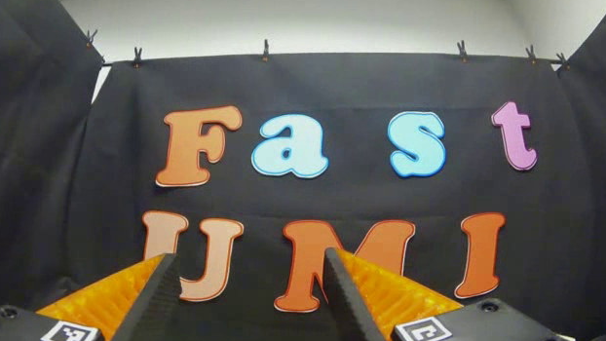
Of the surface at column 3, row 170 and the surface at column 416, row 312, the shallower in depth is the surface at column 416, row 312.
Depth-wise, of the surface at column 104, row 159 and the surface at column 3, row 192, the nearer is the surface at column 3, row 192.
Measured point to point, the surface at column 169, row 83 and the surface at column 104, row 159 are 15 in apart.
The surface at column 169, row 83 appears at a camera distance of 39 in.
